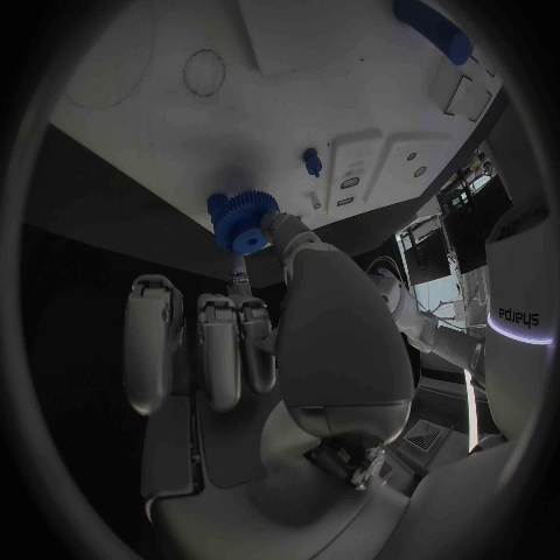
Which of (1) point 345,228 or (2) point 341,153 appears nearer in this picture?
(2) point 341,153

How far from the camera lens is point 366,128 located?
103 mm

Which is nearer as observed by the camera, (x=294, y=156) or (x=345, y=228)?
(x=294, y=156)

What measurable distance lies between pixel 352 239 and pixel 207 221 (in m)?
0.397

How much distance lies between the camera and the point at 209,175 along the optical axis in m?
0.116

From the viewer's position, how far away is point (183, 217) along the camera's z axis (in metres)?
0.158

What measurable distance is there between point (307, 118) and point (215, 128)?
6.7 cm

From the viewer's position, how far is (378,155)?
133 mm

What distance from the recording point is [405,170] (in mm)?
148

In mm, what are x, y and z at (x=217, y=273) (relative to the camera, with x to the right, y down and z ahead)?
(-147, -12, 372)

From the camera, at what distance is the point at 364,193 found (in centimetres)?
19.7

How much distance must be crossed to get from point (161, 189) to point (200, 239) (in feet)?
0.356

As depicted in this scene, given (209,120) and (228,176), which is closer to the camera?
(209,120)

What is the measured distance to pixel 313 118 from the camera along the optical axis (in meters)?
0.093

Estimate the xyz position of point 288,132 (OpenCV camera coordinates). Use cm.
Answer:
(0.9, -9.2, 10.1)

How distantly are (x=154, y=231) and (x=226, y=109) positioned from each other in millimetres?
152

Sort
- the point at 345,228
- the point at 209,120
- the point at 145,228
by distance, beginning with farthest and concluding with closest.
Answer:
the point at 345,228, the point at 145,228, the point at 209,120

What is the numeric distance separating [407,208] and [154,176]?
46.2 centimetres

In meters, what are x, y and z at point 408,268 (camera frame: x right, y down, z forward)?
(1.416, -0.090, 1.322)

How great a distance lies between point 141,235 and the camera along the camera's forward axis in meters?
0.150

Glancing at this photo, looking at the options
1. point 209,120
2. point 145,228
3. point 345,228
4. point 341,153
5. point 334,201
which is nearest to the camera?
point 209,120

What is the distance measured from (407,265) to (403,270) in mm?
253

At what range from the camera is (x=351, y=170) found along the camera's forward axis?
143 mm
